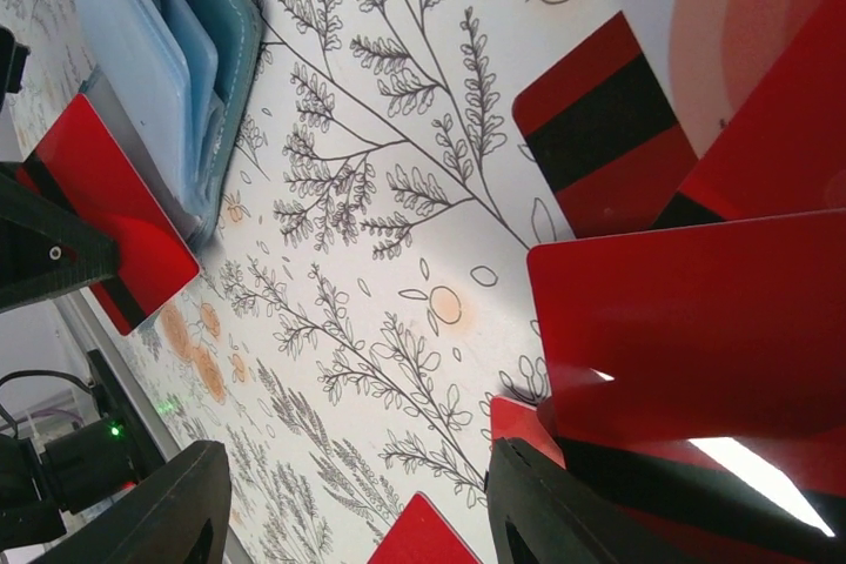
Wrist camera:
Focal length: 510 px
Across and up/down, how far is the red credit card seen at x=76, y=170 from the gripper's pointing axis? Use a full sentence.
The in-plane displacement from the gripper axis to the red credit card seen at x=76, y=170 amounts to 118 mm left and 27 mm up.

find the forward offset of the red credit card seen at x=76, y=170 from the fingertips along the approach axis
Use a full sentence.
Along the gripper's pointing direction, the red credit card seen at x=76, y=170 lies ahead of the fingertips by 128 mm.

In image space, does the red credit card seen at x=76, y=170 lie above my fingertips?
Yes.

